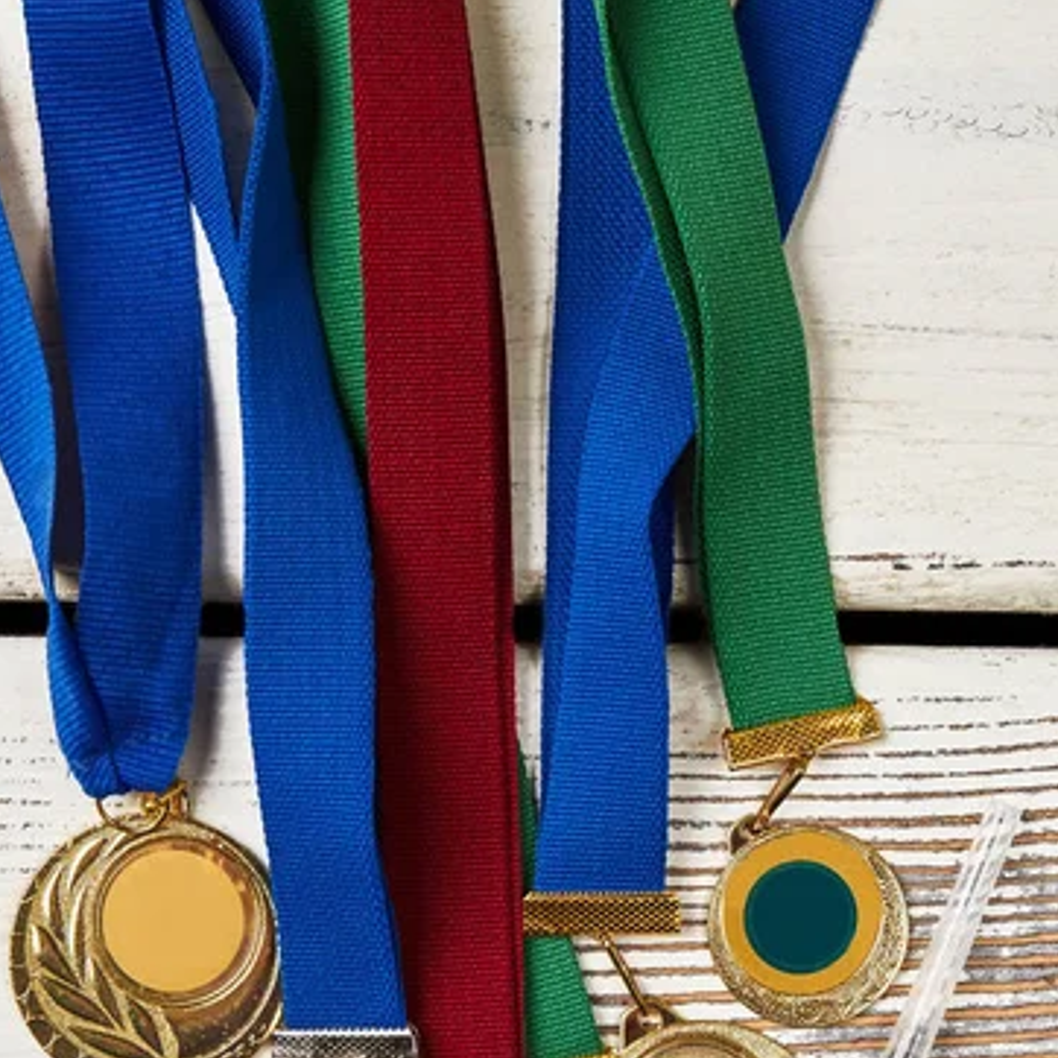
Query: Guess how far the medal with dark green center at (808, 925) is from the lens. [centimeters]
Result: 58.8 cm, roughly.
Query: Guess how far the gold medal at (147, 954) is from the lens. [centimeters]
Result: 58.6 cm, roughly.
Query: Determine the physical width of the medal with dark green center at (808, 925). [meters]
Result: Looks like 0.034 m.
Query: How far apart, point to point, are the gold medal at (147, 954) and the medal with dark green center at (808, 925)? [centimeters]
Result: I'd say 10.8 cm.
